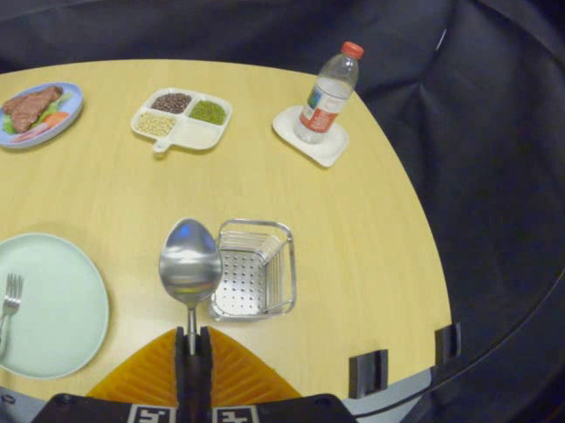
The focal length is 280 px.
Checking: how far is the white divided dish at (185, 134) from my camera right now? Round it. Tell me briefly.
About 0.42 metres from the camera.
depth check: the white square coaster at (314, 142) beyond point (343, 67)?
yes
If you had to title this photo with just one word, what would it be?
Tableware
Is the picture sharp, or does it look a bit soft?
It looks a little soft, with fine details slightly blurred.
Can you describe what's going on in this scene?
A gripper with orange fingers is holding a metal spoon over a light wooden table. Around it are a wire basket, a pale green plate with a fork, a divided white dish of beans or grains, a plate of food that looks like meat, and a bottle with a red cap standing on a small white dish. Dark fabric surrounds the table.
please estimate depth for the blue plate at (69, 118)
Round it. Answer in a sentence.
It's 0.36 metres away.
